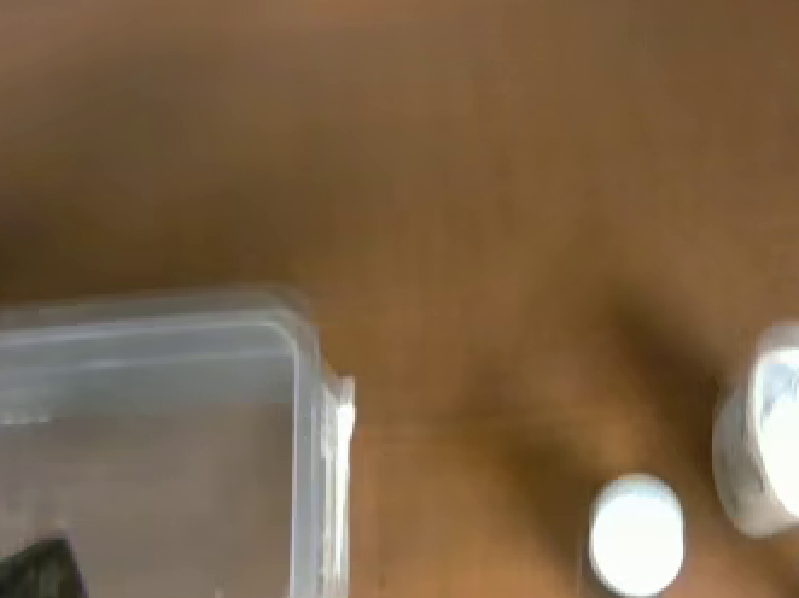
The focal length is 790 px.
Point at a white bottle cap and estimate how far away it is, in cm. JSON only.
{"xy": [638, 512], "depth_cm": 25.8}
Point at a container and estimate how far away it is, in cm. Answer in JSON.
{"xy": [129, 425], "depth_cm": 41.1}
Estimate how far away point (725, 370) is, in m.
0.385
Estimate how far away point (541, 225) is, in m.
0.427
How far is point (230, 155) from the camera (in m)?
0.469
